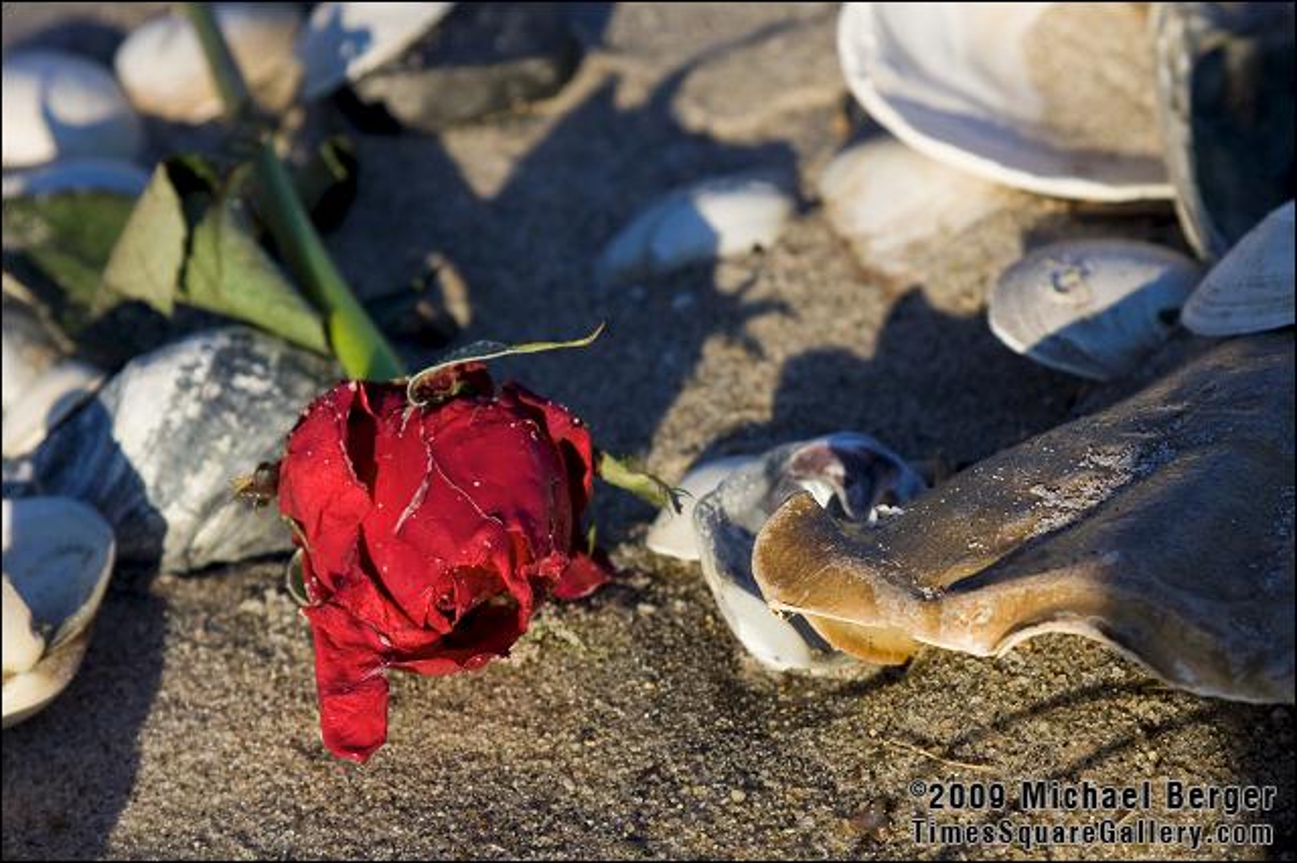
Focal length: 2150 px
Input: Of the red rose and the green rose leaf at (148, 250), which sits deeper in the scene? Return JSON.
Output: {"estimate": "green rose leaf"}
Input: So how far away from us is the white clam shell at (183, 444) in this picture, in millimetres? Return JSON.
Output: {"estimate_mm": 410}
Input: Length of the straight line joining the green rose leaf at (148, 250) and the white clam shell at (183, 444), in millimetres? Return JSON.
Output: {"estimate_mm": 48}
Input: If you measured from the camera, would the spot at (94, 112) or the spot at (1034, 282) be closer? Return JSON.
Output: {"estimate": "spot at (1034, 282)"}
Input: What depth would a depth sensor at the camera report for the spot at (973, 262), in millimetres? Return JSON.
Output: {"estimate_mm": 467}
